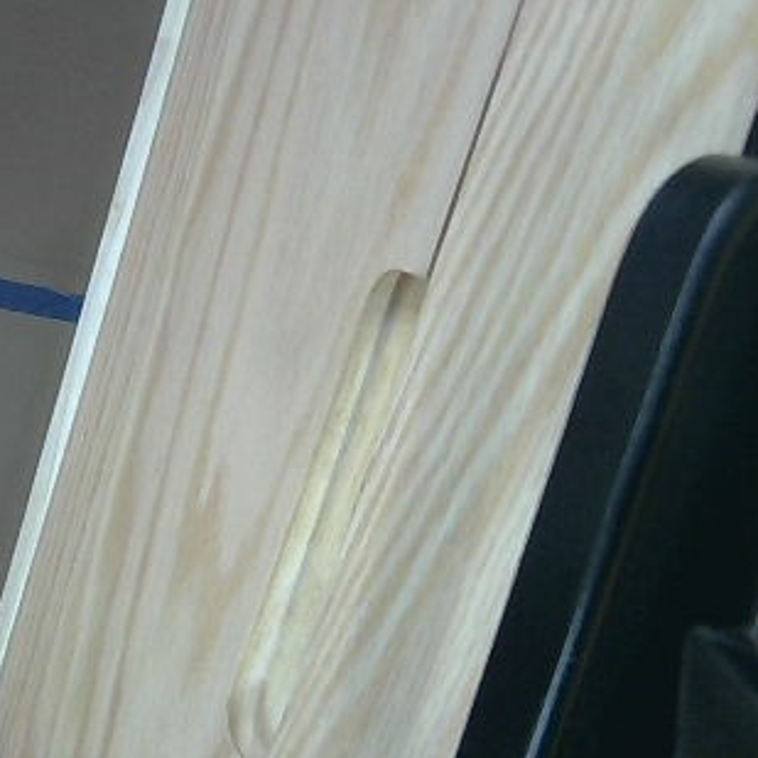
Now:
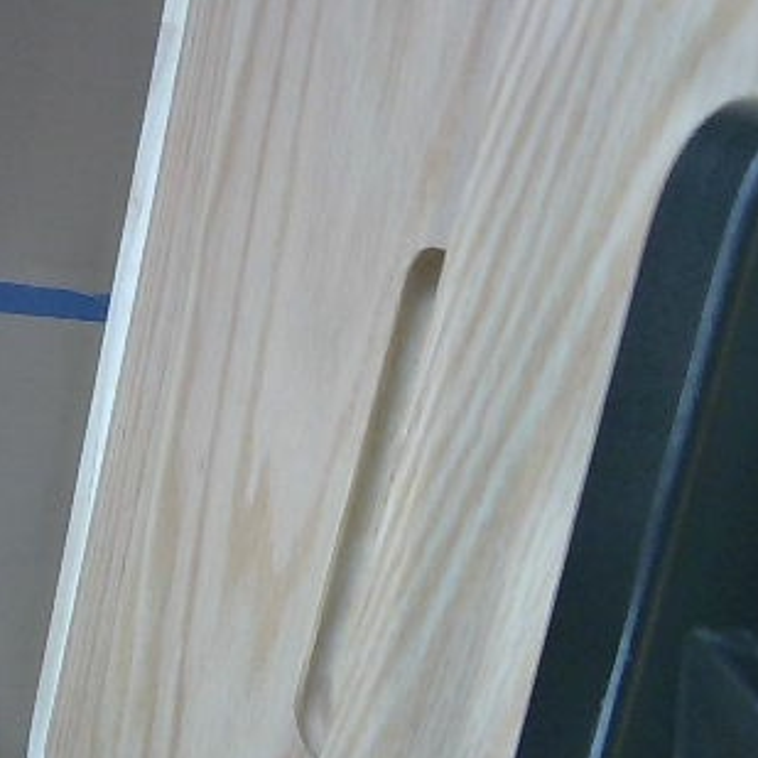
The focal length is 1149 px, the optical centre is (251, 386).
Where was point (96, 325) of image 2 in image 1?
[67, 323]
